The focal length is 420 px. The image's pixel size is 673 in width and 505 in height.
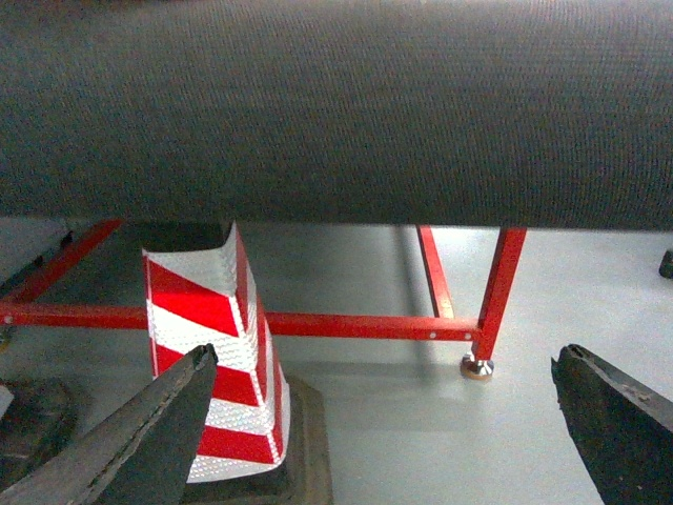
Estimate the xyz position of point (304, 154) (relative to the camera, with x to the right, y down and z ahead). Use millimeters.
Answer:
(-13, -36, 141)

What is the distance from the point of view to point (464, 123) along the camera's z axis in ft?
0.449

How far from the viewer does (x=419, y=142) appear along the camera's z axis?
0.139 meters

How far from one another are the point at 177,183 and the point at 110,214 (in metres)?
0.035

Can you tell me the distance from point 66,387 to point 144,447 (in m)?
1.022

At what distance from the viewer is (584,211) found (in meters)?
0.150

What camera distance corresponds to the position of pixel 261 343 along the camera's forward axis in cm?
64.8

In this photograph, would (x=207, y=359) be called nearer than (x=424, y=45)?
Yes

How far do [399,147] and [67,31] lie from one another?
0.117 metres

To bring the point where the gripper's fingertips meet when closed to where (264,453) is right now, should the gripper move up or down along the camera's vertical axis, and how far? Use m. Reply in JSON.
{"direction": "down", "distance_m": 0.281}

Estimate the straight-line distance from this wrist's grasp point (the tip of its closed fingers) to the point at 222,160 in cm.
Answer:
8.8

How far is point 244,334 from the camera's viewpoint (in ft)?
1.912

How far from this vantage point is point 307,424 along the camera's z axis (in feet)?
2.693

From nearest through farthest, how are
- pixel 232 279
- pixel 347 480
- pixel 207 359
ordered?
pixel 207 359, pixel 232 279, pixel 347 480

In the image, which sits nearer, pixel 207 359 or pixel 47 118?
pixel 207 359

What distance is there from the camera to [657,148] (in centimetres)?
13.7

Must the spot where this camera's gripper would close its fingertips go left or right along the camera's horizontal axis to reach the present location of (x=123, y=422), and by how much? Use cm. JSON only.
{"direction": "left", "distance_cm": 4.6}

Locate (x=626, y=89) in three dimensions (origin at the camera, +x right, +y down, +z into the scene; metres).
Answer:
(0.090, -0.055, 0.133)

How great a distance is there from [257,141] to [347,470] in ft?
2.678

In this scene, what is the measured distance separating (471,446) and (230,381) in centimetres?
53.4

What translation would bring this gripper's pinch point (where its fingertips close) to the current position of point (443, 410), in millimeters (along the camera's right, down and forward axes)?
(204, 296, 794)

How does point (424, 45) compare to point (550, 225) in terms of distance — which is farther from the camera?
point (550, 225)

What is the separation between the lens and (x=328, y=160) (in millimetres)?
142

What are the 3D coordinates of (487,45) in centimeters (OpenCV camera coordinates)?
(4.6, -6.9, 13.4)

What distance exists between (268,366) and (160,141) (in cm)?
56.9

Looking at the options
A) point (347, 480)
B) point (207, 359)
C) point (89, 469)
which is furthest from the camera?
point (347, 480)

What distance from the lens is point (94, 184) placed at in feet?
0.500
